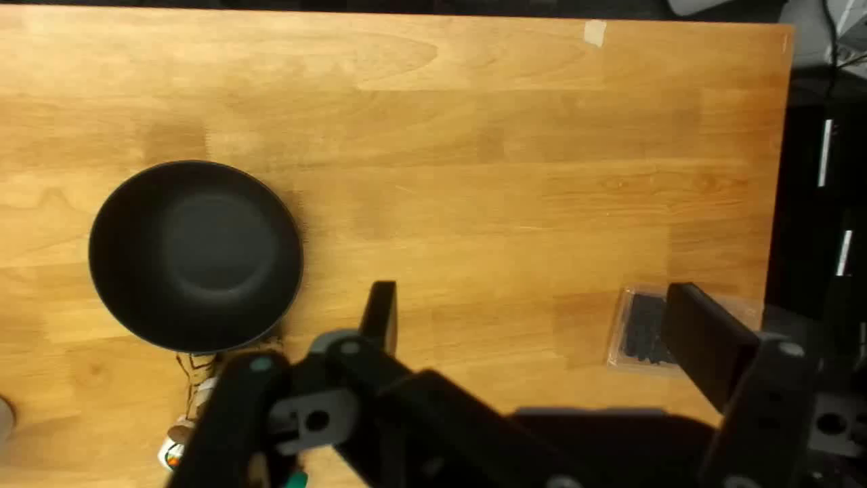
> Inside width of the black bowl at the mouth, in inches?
6.3
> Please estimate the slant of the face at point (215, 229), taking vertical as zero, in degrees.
89
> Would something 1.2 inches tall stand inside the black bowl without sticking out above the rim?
yep
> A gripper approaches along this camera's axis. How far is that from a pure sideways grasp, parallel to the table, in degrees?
74
